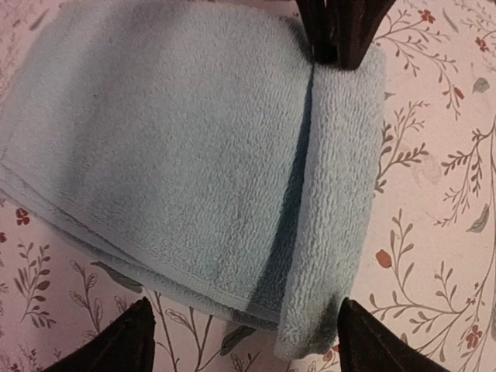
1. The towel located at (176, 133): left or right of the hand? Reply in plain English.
Looks like left.
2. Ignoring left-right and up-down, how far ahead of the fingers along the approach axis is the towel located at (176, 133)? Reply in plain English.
The towel located at (176, 133): 62 mm.
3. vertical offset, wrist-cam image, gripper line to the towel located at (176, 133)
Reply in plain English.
You need 54 mm up.
